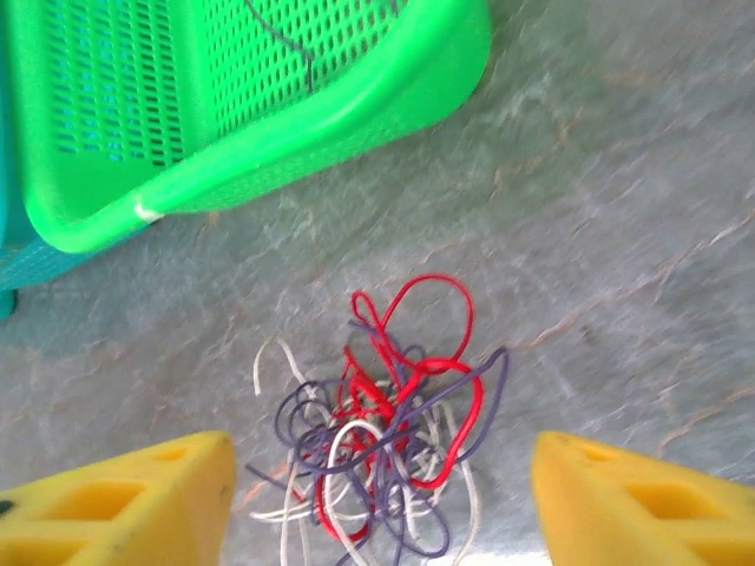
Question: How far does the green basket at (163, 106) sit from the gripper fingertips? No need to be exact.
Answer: 28 cm

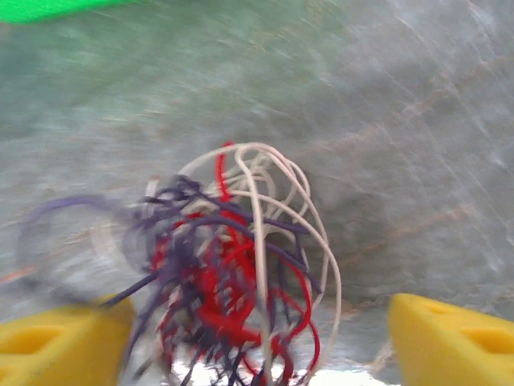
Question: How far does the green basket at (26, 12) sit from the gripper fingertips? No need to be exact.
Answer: 22 cm

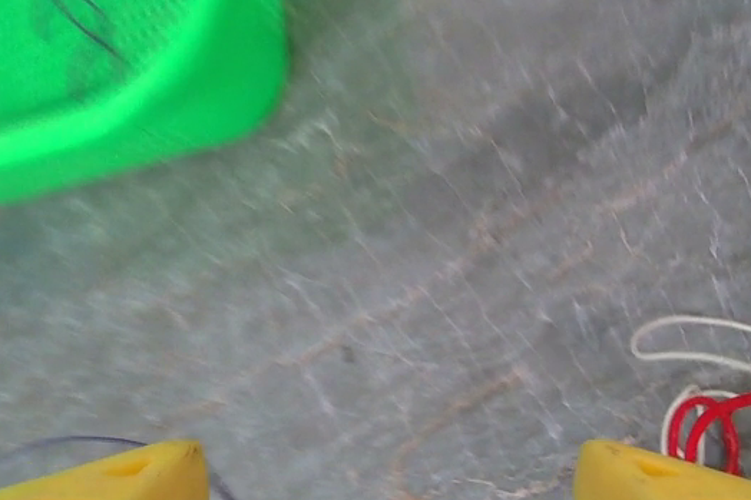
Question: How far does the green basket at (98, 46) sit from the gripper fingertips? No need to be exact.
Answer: 30 cm

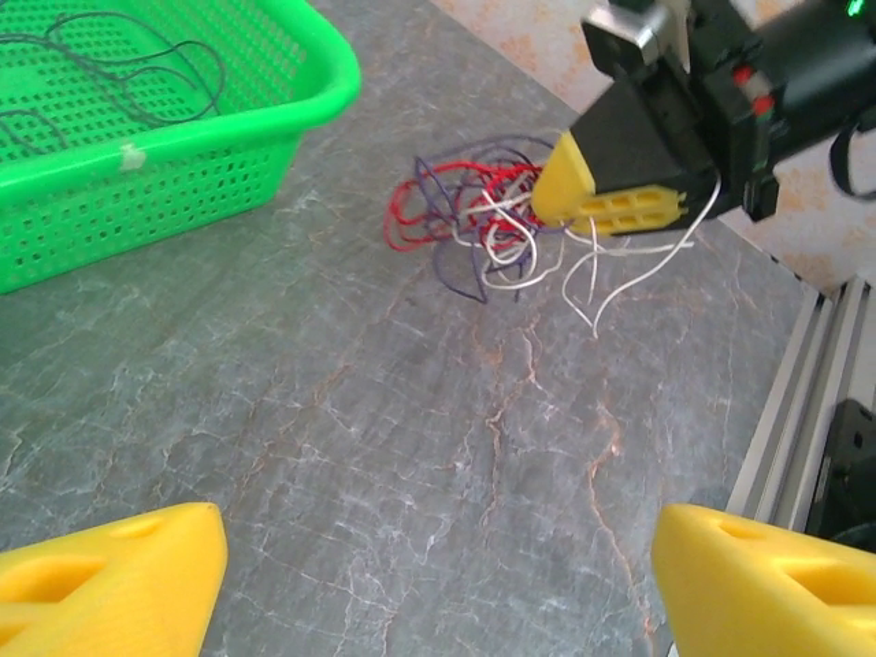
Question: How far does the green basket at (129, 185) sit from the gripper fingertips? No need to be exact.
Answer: 22 cm

